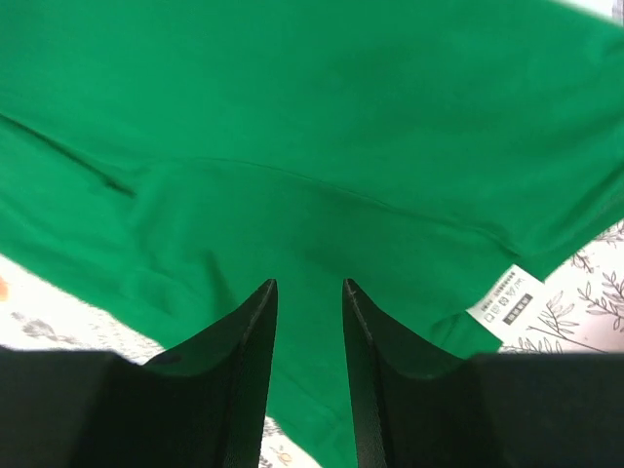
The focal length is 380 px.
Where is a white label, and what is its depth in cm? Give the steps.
Position in the image: (508, 307)
Edges: (486, 329), (537, 279)
Size in pixels = √((537 - 486)² + (329 - 279)²) = 71 px
Real size ≈ 3.4 cm
Depth = focal length × real size / size in pixels = 380 × 3.4 / 71 = 18.2 cm
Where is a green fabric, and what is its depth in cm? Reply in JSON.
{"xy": [200, 150], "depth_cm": 19.7}
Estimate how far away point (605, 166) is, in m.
0.149
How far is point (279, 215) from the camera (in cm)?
19.7
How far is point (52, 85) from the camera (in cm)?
21.0
